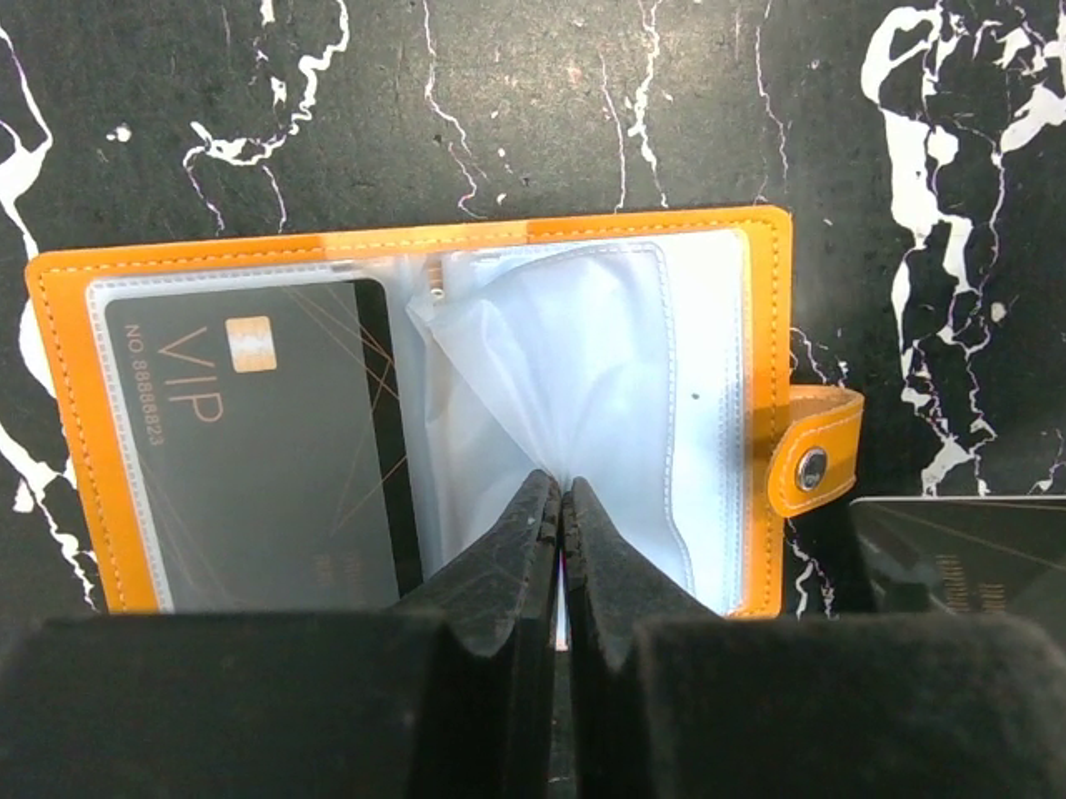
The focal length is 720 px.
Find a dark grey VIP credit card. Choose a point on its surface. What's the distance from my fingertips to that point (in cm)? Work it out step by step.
Where the fingertips would meet: pixel (558, 492), depth: about 14.9 cm
Dark grey VIP credit card: pixel (257, 375), depth: about 15.7 cm
Ahead = object depth - fingertip depth = 15.7 - 14.9 = 0.8 cm
Right of the fingertips: about -6.6 cm
Down from the fingertips: about -2.5 cm
Straight-line distance = sqrt(ahead^2 + right^2 + down^2) = sqrt(0.8^2 + (-6.6)^2 + (-2.5)^2) = 7.1 cm
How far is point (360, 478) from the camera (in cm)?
16.5
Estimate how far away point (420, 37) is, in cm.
14.3
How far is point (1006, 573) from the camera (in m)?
0.133
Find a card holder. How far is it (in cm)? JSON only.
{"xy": [590, 328], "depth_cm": 15.8}
